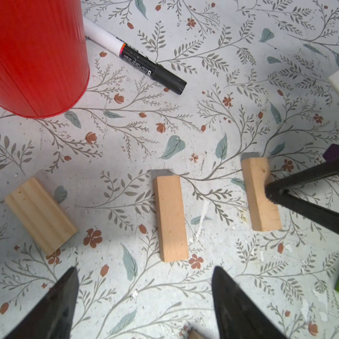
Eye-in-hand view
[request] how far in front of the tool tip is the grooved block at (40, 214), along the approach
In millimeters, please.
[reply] The axial distance from the jaws to the grooved block at (40, 214) is 70 millimeters.
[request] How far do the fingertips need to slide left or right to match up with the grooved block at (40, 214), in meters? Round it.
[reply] The left/right gap between the gripper fingers and the grooved block at (40, 214) measures 0.09 meters left.
